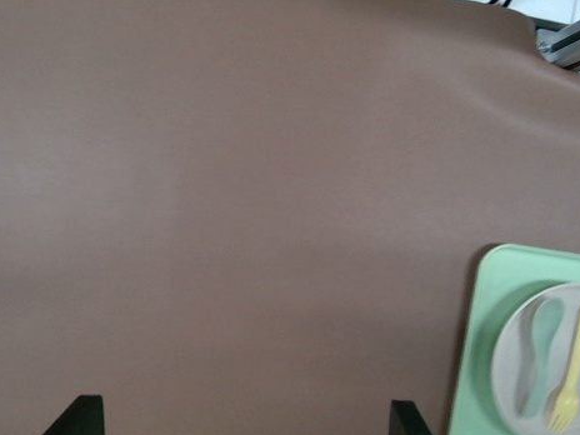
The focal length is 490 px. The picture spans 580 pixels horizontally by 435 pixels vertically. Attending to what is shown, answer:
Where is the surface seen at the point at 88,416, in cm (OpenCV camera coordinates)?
(-5.7, 5.7, 13.3)

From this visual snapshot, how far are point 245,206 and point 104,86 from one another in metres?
0.194

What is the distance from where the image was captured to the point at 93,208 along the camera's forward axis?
507mm

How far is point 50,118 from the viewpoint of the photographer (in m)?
0.502

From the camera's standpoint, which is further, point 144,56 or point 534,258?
point 534,258

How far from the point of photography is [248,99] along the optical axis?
0.529 metres

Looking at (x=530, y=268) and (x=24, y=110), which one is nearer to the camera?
(x=24, y=110)

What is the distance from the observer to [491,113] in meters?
0.564

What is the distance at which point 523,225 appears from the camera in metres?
0.569

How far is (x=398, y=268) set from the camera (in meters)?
0.550

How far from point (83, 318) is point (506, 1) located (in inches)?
23.27

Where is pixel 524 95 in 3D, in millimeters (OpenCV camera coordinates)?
(269, -139, 569)

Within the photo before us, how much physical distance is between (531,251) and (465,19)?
10.83 inches

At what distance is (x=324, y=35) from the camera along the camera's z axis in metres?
0.539

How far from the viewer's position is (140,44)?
514 millimetres

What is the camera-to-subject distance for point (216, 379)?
52.3cm

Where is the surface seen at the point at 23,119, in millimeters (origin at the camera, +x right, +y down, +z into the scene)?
(-277, -102, 499)

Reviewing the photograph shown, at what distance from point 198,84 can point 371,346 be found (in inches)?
13.66

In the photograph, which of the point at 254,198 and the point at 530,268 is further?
the point at 530,268

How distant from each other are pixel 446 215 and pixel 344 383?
223 mm

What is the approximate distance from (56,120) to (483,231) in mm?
484
